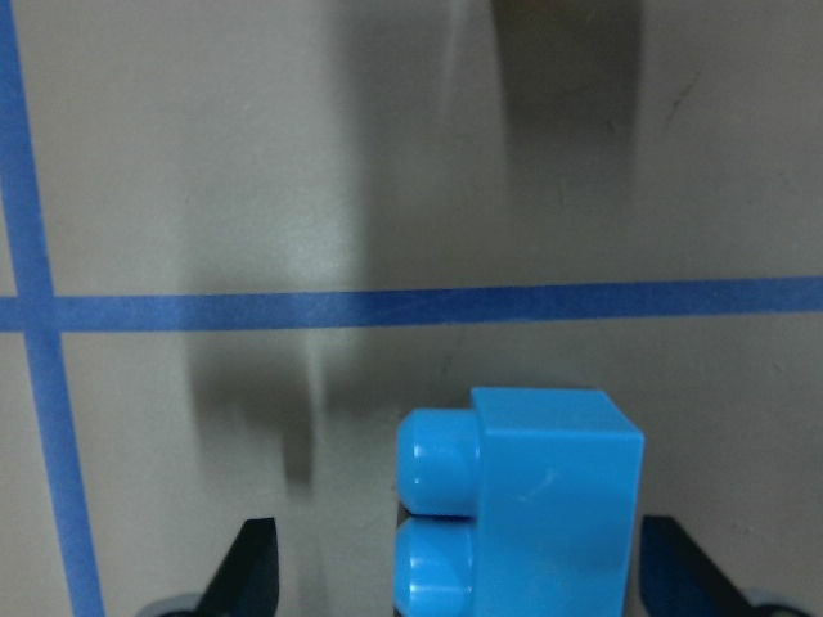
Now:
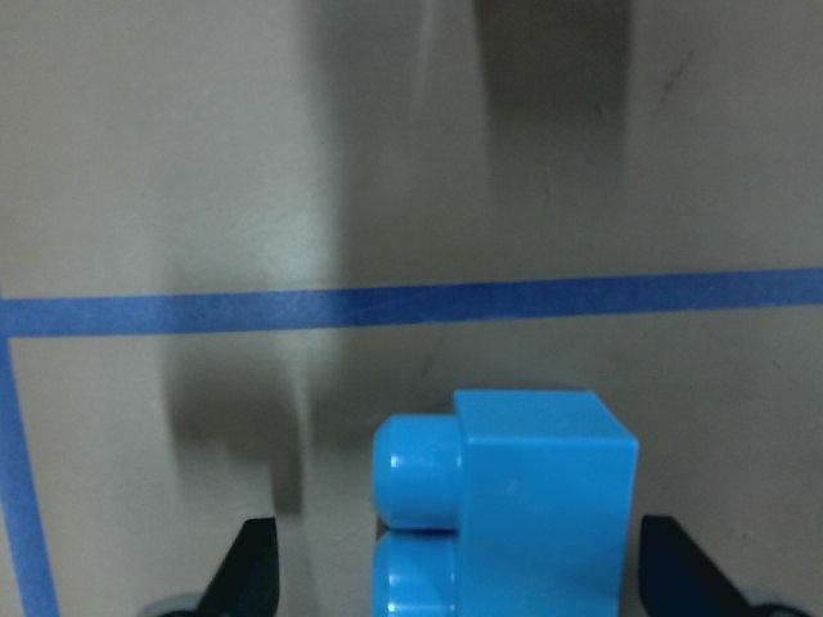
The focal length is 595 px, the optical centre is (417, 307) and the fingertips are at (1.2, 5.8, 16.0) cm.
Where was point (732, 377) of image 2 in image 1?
[734, 379]
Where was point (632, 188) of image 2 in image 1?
[640, 199]
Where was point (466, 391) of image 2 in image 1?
[483, 388]
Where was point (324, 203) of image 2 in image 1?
[353, 211]
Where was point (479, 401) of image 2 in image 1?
[496, 398]
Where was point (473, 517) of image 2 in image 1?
[491, 505]
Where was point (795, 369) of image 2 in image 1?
[795, 372]
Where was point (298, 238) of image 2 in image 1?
[329, 243]
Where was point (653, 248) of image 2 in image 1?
[661, 256]
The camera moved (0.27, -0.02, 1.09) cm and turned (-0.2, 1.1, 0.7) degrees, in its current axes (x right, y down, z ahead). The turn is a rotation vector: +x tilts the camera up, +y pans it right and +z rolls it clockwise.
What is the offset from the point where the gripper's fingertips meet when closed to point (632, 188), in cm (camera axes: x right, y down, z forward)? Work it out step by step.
Same point in image 1: (640, 199)
Lens distortion: small
Corrected for the turn = (640, 199) rotated by (0.2, -1.1, -0.7) degrees = (626, 195)
Shift in y = 195 - 188 = 7 px, too small to triangulate
Depth ~ 15.0 cm
Right of the camera = (x - centre x) * depth / focal length = (632 - 417) * 15.0 / 595 = 5.4 cm
Down from the camera = (y - centre y) * depth / focal length = (188 - 307) * 15.0 / 595 = -3.0 cm
From the fingertips = (right, down, depth) - fingertips = (5.4, -3.0, 15.0) - (1.2, 5.8, 16.0) = (4.2, -8.8, -1.0) cm
Would the fingertips close on that exact spot? no
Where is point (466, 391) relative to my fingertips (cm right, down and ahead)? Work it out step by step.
Same point in image 1: (483, 388)
Lens distortion: small
Corrected for the turn = (483, 388) rotated by (0.2, -1.1, -0.7) degrees = (472, 385)
Shift in x = 472 - 466 = 6 px, too small to triangulate
Depth ~ 15.5 cm
Right of the camera = (x - centre x) * depth / focal length = (466 - 417) * 15.5 / 595 = 1.3 cm
Down from the camera = (y - centre y) * depth / focal length = (391 - 307) * 15.5 / 595 = 2.2 cm
From the fingertips = (right, down, depth) - fingertips = (1.3, 2.2, 15.5) - (1.2, 5.8, 16.0) = (0.1, -3.6, -0.5) cm
Would the fingertips close on that exact spot? no
